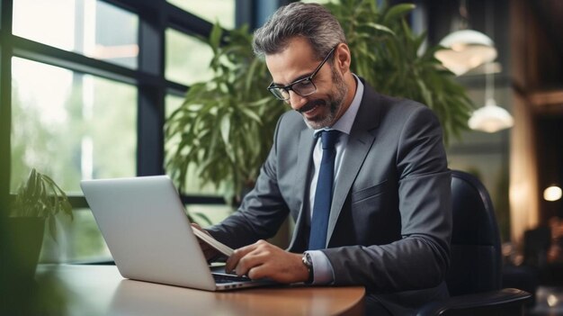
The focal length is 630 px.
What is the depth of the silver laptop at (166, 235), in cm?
125.4
